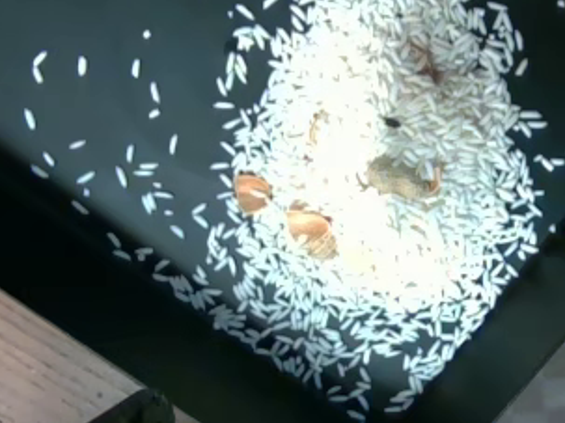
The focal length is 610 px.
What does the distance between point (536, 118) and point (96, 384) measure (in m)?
0.189

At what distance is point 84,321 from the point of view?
199mm

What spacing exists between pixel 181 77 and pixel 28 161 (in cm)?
6.2

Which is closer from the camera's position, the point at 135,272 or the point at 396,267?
the point at 396,267

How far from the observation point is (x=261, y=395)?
215 millimetres

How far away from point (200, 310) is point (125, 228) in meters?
0.039

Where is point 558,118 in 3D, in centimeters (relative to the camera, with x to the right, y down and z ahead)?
(9.2, -3.1, 18.9)

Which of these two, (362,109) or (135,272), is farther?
(135,272)

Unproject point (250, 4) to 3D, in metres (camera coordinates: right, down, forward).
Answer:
(-0.009, -0.067, 0.201)

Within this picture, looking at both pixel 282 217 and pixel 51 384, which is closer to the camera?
pixel 282 217

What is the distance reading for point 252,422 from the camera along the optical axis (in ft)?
0.659

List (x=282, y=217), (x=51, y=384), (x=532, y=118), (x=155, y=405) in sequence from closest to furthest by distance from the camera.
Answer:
(x=155, y=405)
(x=532, y=118)
(x=282, y=217)
(x=51, y=384)

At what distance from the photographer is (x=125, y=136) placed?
0.718 ft

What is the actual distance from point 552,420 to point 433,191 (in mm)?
99

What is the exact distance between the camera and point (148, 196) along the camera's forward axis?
0.727 ft

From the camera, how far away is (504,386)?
0.181 m

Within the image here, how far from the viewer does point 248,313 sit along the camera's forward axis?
0.223 m

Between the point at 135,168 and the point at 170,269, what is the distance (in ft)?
0.122

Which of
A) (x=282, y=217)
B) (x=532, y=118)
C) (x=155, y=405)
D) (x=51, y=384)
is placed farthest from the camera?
(x=51, y=384)

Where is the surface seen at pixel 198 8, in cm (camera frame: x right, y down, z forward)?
(-2.6, -6.6, 20.5)

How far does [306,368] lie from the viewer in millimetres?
224

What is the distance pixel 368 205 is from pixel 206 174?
0.057 m

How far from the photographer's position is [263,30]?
0.202m
